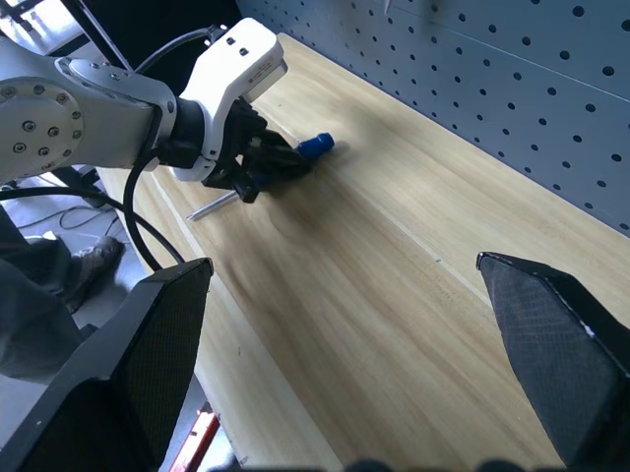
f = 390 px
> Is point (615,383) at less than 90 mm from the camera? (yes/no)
yes
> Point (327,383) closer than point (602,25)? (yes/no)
no
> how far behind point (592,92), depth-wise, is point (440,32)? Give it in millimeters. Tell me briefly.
Around 65 mm deeper.
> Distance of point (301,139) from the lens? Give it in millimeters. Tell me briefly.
Looks like 394 mm.
